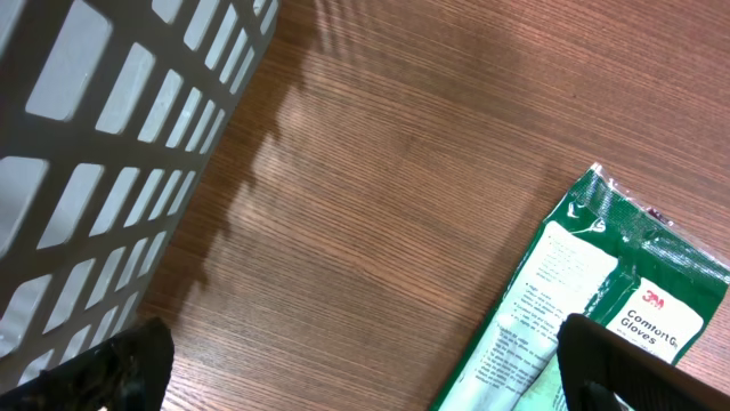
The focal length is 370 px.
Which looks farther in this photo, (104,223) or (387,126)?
(387,126)

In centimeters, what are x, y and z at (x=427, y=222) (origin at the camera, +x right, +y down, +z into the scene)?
(4.1, 1.1, 25.4)

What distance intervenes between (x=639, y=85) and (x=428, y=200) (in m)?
0.17

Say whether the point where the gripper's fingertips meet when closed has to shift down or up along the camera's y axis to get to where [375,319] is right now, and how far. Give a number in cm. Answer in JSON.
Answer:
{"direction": "down", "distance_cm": 4.3}

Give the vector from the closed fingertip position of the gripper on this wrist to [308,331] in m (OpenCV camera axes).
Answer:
(-0.039, 0.052, 0.157)

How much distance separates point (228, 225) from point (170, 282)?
55mm

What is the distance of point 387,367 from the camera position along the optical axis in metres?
0.26

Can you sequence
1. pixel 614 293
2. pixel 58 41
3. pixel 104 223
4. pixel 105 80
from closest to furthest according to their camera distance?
pixel 58 41, pixel 105 80, pixel 104 223, pixel 614 293

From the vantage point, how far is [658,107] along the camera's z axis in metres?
0.26

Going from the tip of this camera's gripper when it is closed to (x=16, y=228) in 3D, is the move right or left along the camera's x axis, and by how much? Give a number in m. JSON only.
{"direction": "left", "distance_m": 0.096}

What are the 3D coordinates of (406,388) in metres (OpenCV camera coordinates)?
(0.027, 0.126, 0.256)

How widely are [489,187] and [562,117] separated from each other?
0.233 feet

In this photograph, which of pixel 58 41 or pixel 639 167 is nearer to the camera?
pixel 58 41

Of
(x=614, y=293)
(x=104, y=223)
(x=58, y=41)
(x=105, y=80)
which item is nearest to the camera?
(x=58, y=41)

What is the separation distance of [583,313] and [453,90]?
0.17 meters

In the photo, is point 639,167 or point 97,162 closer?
point 97,162

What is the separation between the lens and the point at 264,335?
0.25 m

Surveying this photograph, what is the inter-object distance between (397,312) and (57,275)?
0.19 m

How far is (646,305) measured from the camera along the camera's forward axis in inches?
9.65

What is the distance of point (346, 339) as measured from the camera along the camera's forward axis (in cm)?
25.4

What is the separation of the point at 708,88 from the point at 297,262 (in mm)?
313

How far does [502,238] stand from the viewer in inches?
10.07

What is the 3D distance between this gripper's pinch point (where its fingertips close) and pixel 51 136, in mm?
98

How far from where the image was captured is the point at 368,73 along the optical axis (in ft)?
0.82

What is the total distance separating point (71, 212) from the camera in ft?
0.40

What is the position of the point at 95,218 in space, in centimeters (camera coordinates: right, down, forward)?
(-10.3, 0.5, 13.9)

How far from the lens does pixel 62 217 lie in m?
0.12
